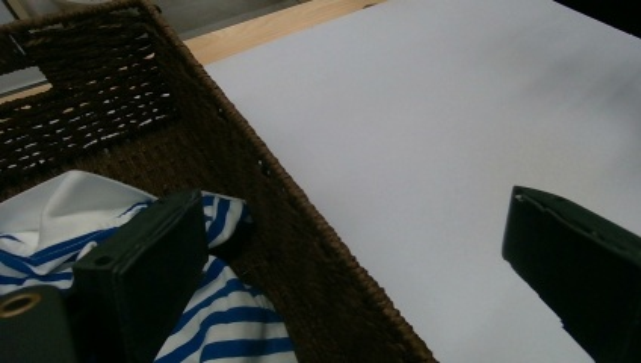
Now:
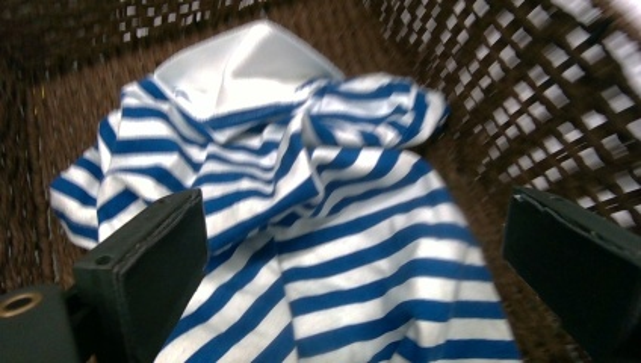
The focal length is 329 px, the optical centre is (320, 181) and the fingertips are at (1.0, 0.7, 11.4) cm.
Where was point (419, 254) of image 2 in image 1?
[210, 340]
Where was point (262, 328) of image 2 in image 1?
out of view
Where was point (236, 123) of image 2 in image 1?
[57, 255]
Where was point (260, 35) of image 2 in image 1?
[76, 179]
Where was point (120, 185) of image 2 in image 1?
out of view
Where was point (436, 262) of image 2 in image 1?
[223, 343]
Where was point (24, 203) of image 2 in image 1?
out of view
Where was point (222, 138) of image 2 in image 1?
[43, 272]
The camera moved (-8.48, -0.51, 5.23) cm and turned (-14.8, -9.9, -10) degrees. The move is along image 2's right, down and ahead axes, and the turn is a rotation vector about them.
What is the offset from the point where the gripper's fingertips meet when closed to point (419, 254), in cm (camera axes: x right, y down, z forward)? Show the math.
Match in image 1: (210, 340)
Lens distortion: small
Without the rotation = (210, 340) rotated by (14.8, 9.9, 10) degrees = (260, 227)
Shift in x = 260 - 419 = -159 px
Pixels from centre = 260 - 320 = -60 px
Depth = (focal length × move right - pixels from centre × move ahead) / shift = (329 × (-8.48) - (-60) × 5.23) / (-159) = (-2789.92 - (-313.8)) / (-159) = -2476.12 / (-159) = 15.6 cm
Right of the camera = (x - centre x) × depth / focal length = (419 - 320) × 15.6 / 329 = 4.7 cm
Down from the camera = (y - centre y) × depth / focal length = (254 - 181) × 15.6 / 329 = 3.5 cm
Offset = (right, down, depth) - fingertips = (4.7, 3.5, 15.6) - (1.0, 0.7, 11.4) = (3.7, 2.8, 4.2) cm
Is that point where the fingertips would close? no
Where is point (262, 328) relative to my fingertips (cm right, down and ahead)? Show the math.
Match in image 1: out of view, so can't triangulate
Estimated depth ≈ 15.6 cm
Right of the camera = (x - centre x) × depth / focal length = (262 - 320) × 15.6 / 329 = -2.8 cm
Down from the camera = (y - centre y) × depth / focal length = (328 - 181) × 15.6 / 329 = 7.0 cm
Offset = (right, down, depth) - fingertips = (-2.8, 7.0, 15.6) - (1.0, 0.7, 11.4) = (-3.8, 6.3, 4.2) cm
Is that point where the fingertips would close? no
